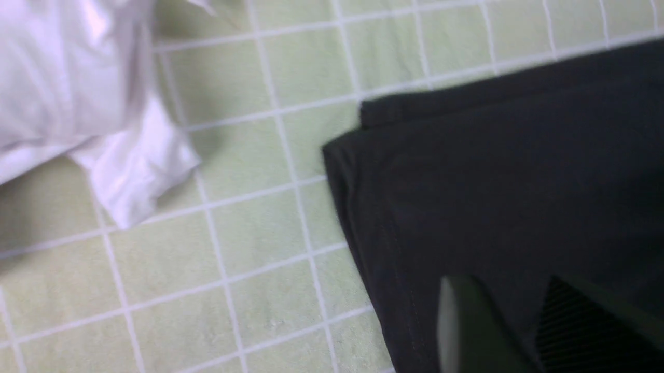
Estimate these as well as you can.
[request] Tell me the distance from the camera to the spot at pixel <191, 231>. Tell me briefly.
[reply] Looks like 23.2 centimetres.
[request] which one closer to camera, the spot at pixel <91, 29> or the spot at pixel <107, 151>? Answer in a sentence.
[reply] That's the spot at pixel <91, 29>.
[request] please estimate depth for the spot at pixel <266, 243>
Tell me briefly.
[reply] 24.5 centimetres from the camera.
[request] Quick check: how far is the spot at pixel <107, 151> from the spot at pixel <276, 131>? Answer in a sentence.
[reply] I'd say 8.1 centimetres.
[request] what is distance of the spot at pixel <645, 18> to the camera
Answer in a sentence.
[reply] It's about 32.5 centimetres away.
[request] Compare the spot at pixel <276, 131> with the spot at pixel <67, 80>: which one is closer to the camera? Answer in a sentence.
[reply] The spot at pixel <67, 80> is closer to the camera.
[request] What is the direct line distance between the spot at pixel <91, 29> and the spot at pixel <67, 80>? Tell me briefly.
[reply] Roughly 1.9 centimetres.
